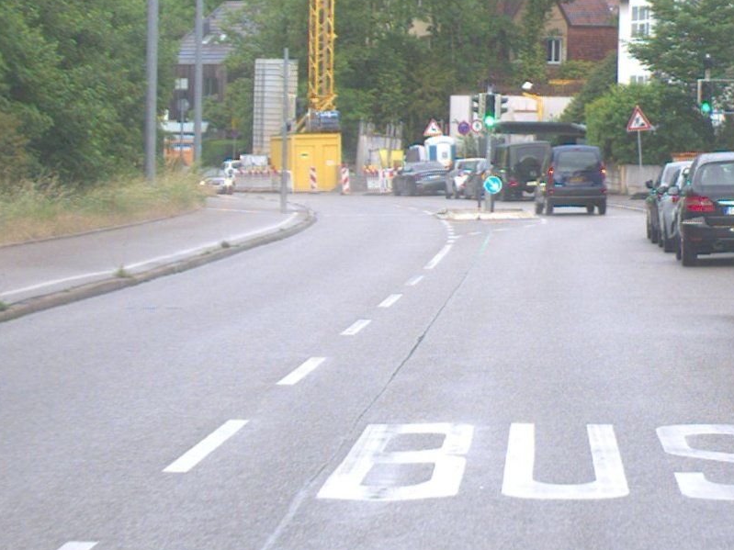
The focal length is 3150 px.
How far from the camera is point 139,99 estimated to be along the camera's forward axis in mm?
72426

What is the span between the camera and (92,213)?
187 ft

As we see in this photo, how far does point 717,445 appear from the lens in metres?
17.0

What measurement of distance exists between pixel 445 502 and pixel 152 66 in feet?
213

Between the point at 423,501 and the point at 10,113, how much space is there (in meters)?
44.8

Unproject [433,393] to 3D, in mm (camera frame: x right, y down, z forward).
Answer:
(441, 779, 20928)

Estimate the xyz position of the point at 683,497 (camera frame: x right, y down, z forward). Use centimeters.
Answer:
(146, 102, 1451)

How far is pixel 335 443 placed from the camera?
1709 centimetres

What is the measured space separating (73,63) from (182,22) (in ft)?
52.3

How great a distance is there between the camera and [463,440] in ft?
57.0

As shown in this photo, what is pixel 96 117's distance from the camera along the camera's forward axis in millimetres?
62919

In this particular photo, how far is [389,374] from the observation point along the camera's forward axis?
74.9ft

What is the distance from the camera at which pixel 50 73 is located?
61.3 metres

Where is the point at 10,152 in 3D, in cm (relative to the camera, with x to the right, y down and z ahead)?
(-660, -225, 5838)

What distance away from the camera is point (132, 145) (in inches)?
2823
